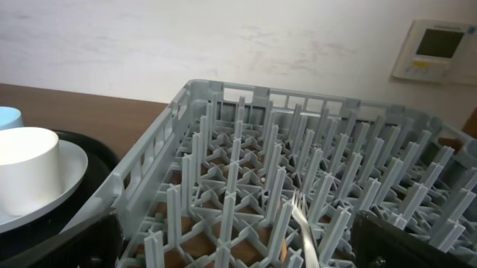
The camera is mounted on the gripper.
to get centred horizontally in the frame, the plate at <73, 157> needs to go right.
To place the plate at <73, 157> at the fork at <299, 212>, the robot would have to move it horizontally to the right in the image.
Toward the plate at <73, 157>, the fork at <299, 212> must move in the image in this vertical direction: up.
